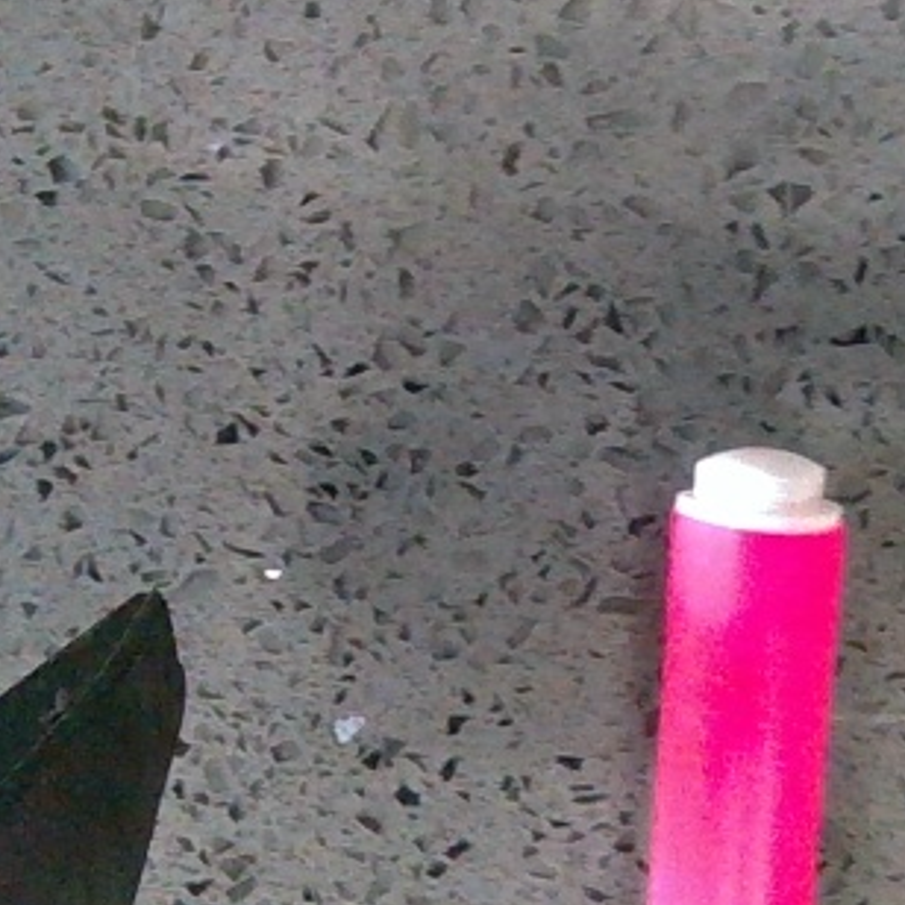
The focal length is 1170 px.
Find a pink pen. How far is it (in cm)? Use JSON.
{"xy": [744, 771], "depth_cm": 10.1}
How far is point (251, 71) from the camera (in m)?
0.114
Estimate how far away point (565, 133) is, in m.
0.112
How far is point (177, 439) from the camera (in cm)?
11.6
